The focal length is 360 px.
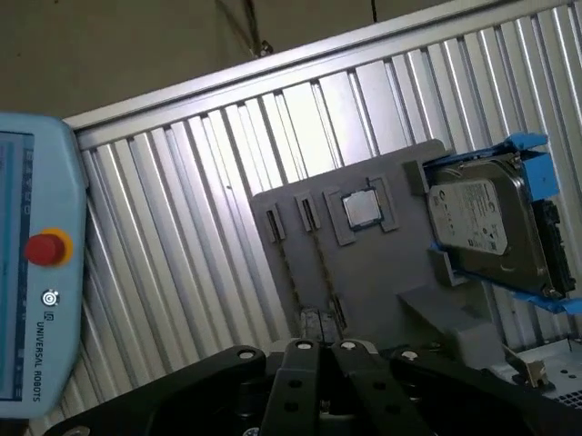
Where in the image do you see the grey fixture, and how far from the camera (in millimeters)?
(382, 272), 375 millimeters

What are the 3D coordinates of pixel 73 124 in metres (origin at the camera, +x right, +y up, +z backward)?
(-0.222, 0.099, -0.361)

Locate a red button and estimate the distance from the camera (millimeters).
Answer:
(44,250), 323 millimeters

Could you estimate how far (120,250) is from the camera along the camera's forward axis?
0.375 meters

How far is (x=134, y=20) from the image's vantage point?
3.687 ft

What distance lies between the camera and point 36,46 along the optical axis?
1137 mm

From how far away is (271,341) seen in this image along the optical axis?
0.385m

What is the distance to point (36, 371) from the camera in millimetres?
348

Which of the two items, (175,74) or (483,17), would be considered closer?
(483,17)

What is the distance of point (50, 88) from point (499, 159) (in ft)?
4.401

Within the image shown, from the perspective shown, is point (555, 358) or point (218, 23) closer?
point (555, 358)

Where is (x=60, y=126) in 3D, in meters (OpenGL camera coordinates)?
(-0.219, 0.091, -0.337)

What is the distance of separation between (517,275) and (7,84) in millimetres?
1477

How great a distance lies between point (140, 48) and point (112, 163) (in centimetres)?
95.1

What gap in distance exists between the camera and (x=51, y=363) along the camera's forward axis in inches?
13.72

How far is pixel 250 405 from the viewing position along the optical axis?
10.4 centimetres

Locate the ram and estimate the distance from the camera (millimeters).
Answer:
[291, 272], 372 millimeters

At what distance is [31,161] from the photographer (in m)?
0.336

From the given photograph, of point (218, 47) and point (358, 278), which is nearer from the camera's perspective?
point (358, 278)

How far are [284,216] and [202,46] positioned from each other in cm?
97.7
